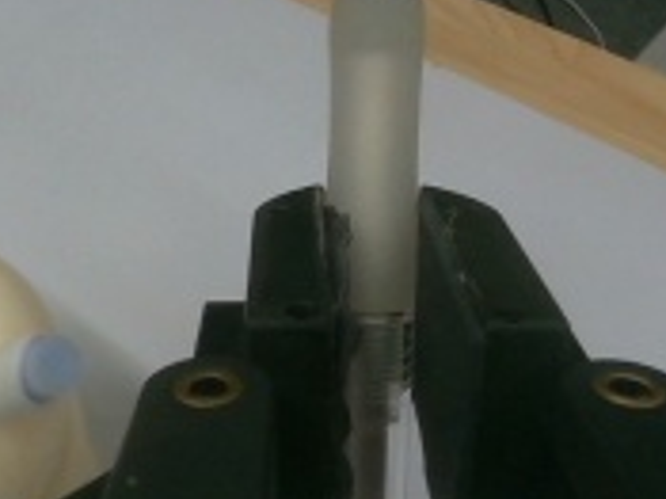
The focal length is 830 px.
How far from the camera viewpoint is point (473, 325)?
0.075 metres

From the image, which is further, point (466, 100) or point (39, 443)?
point (466, 100)

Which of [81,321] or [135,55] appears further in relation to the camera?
[135,55]

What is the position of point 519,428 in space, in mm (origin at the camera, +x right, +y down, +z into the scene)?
(17, 16, 76)

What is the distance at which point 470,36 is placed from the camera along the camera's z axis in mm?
466

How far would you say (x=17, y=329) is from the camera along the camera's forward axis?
183 mm

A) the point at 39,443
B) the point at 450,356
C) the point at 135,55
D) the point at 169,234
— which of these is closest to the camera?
the point at 450,356

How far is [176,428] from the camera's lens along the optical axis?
2.50 inches

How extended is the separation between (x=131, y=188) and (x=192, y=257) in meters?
0.047

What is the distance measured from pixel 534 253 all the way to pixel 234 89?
159 millimetres

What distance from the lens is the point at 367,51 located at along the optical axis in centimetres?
8.1

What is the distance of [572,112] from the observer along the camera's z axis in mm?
426

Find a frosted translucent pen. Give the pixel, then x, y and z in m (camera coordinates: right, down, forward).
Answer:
[378, 62], at (0.004, -0.018, 0.081)

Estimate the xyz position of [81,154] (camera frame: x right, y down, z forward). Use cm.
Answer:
(-11.1, -4.2, 35.7)

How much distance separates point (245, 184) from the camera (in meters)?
0.351

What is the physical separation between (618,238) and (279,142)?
0.149 metres

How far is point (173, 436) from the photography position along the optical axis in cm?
6.3

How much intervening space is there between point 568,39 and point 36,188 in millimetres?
300
